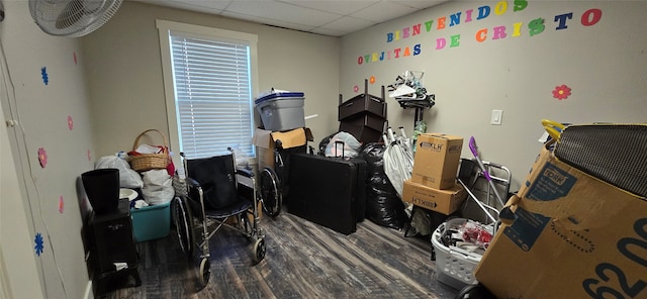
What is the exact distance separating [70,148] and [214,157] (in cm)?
90

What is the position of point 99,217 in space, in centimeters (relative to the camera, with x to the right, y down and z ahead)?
(-142, 43, 167)

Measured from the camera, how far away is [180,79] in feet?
8.93

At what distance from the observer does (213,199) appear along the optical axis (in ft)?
6.89

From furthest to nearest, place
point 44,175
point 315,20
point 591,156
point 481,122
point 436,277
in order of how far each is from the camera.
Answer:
point 315,20
point 481,122
point 436,277
point 44,175
point 591,156

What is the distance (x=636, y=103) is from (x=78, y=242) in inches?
133

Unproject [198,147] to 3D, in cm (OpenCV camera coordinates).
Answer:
(-139, -2, 293)

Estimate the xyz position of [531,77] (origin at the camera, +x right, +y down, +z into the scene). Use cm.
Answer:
(153, -53, 194)

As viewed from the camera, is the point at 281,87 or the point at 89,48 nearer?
the point at 89,48

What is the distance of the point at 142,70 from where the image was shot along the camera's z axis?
8.25 ft

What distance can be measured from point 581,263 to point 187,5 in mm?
3145

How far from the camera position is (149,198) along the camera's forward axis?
90.4 inches

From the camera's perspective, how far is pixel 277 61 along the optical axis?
3.20 metres

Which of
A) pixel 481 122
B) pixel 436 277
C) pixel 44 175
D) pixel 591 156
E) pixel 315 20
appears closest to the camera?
pixel 591 156

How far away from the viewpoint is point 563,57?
179 centimetres

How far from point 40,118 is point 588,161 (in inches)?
83.9

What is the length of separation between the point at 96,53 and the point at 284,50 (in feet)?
5.93

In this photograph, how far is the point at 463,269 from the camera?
168 centimetres

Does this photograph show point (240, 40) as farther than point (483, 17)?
Yes

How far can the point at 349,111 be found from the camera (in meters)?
3.15

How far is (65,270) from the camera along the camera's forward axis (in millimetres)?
1286

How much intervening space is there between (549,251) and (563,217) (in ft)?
0.38

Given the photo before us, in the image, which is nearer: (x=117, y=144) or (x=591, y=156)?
(x=591, y=156)
